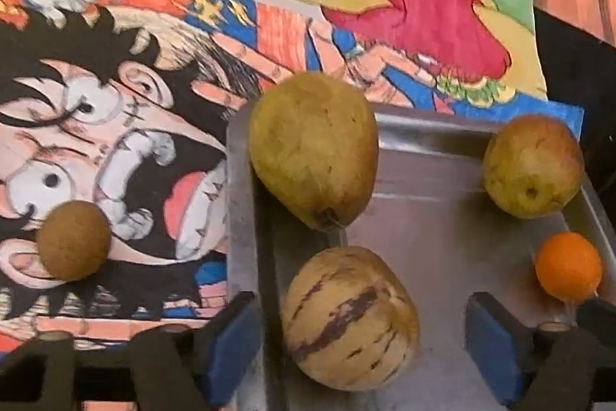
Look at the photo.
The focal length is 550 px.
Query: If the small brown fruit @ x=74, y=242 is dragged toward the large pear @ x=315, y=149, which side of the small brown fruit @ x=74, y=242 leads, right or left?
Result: Right
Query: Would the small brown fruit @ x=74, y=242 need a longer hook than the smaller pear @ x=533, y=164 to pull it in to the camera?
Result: No
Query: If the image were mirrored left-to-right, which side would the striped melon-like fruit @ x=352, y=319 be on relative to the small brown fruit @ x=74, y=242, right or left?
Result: Left
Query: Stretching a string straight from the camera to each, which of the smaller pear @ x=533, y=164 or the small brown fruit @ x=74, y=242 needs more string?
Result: The smaller pear
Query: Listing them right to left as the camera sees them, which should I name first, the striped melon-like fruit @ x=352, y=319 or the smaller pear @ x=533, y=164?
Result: The smaller pear
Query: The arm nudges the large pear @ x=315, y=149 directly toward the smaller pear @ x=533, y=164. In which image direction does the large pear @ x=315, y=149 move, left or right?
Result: Right
